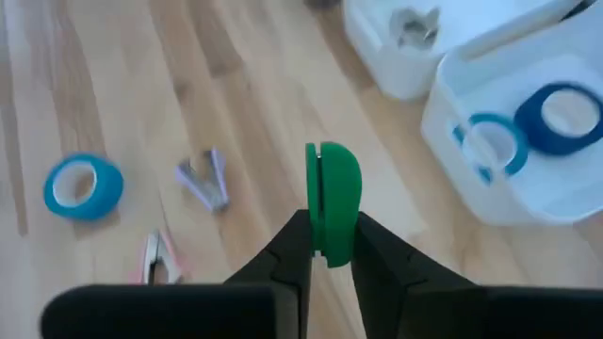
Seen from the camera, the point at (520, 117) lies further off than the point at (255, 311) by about 240 millimeters.
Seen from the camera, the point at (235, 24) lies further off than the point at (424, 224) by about 89 millimeters.
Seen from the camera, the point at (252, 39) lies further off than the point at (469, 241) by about 88 millimeters.
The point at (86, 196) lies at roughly 304 millimeters from the camera.
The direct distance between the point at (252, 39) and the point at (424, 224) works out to 268 millimeters.
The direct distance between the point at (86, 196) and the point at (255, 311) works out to 342 millimeters.
